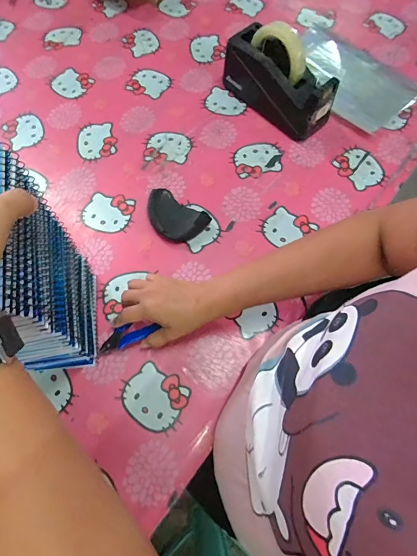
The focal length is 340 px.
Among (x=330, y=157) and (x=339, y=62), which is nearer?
(x=330, y=157)

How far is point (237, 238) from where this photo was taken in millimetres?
545

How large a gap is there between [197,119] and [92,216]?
10.72 inches

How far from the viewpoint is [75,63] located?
0.661 meters

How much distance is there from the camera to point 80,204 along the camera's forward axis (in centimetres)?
54.5

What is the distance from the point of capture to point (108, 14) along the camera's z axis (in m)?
0.734

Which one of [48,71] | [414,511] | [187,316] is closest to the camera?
[414,511]

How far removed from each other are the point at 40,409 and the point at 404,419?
200 mm

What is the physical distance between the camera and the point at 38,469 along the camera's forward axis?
17.2 cm

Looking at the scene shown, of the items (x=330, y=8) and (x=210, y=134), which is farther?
(x=330, y=8)

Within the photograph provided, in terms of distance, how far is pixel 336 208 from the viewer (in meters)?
0.576

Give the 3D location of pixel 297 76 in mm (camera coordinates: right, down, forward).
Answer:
(142, -334, 560)

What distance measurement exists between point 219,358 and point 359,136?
464 millimetres

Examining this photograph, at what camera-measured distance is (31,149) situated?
57.9cm

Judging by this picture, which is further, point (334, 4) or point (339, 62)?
point (334, 4)

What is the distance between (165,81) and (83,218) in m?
0.337

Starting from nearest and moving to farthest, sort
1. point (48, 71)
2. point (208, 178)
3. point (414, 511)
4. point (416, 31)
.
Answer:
point (414, 511)
point (208, 178)
point (48, 71)
point (416, 31)

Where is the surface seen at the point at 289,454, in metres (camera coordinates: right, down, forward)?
(0.051, 0.115, 0.241)

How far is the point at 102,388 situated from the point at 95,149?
1.331ft

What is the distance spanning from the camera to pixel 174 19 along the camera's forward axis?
0.732 metres

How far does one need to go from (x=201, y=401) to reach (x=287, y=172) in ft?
1.300

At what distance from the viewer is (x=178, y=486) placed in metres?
0.428

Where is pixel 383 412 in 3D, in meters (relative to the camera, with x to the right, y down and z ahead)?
(0.100, 0.077, 0.217)
